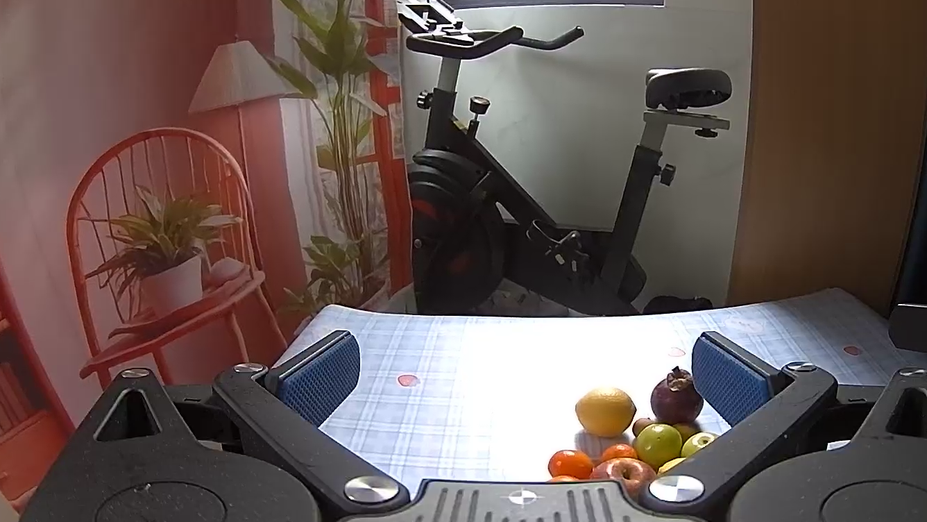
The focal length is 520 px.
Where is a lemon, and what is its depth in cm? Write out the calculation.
Pixel: (605, 411)
Opposite edges: (582, 427), (629, 396)
Span in the image = sqrt((629 - 582)**2 + (427 - 396)**2) = 56 px
True span ~ 5.7 cm
Depth = focal length * true span / span in the image = 520 * 5.7 / 56 = 52.9 cm
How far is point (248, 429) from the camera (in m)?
0.073
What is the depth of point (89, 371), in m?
0.618
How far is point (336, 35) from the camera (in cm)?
106.6
